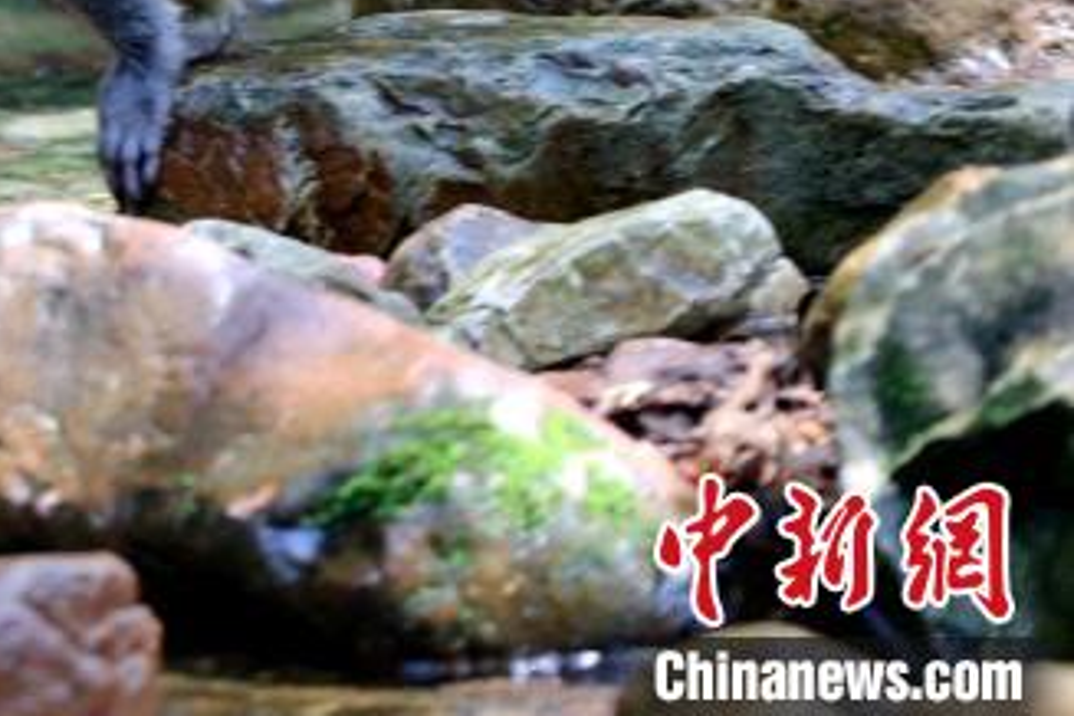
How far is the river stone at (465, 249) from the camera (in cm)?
900.8
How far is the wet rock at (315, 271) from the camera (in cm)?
866.4
